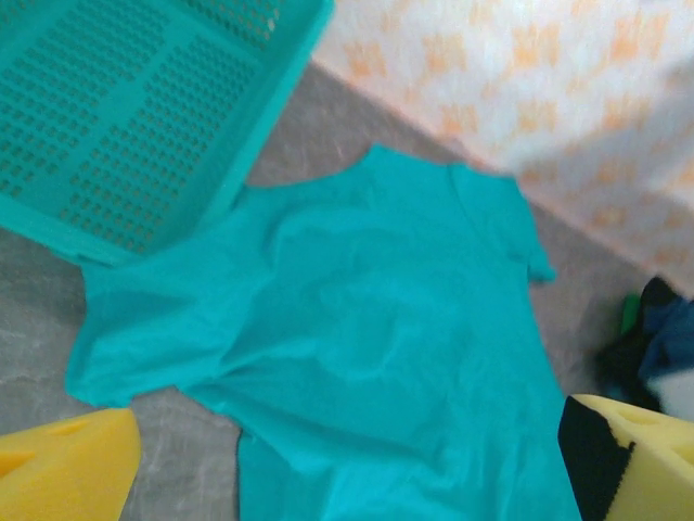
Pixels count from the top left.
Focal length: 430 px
Drag the basket at (141, 105) horizontally toward the nearest side edge of the frame. Which of its sides is at the back, left or right? Answer: right
If something struck the basket at (141, 105) on its right as seen in the photo, would the basket at (141, 105) move toward the middle or the edge of the frame? Answer: the edge
